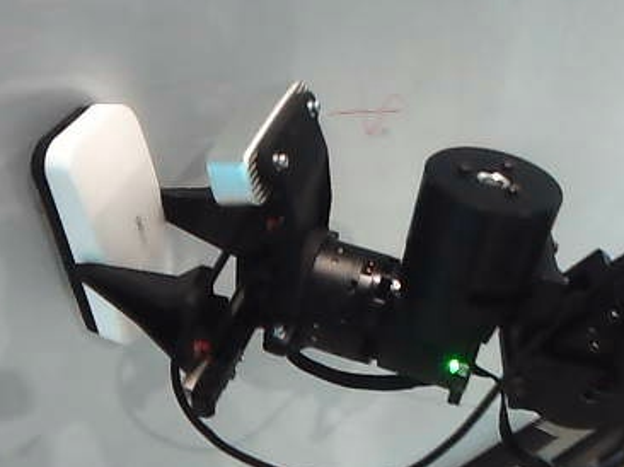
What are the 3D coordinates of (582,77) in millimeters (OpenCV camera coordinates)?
(235, -135, 681)

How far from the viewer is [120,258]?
416 millimetres

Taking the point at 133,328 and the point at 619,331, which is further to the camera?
the point at 133,328

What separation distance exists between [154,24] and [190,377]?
196 millimetres

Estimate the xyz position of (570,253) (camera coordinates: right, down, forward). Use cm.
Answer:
(26.8, 2.0, 79.9)

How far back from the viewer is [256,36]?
470 mm

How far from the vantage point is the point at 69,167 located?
38.0cm

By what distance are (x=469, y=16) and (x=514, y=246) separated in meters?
0.289

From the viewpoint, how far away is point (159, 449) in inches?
22.17

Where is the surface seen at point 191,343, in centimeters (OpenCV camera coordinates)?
(-5.6, 5.2, 36.1)

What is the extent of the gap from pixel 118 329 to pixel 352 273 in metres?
0.166

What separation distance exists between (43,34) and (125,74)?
4.8cm

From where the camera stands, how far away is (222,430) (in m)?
0.599

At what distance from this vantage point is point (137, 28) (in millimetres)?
425

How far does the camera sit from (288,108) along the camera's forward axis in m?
0.361

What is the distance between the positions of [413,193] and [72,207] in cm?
29.8

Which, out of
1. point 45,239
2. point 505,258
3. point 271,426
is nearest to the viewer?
point 505,258

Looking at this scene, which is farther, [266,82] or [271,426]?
[271,426]

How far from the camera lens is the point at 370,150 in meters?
0.564

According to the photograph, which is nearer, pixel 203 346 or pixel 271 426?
pixel 203 346

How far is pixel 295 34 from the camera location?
485 millimetres

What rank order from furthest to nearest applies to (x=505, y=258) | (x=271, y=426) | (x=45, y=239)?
(x=271, y=426) > (x=45, y=239) > (x=505, y=258)

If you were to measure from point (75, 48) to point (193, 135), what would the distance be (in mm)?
87
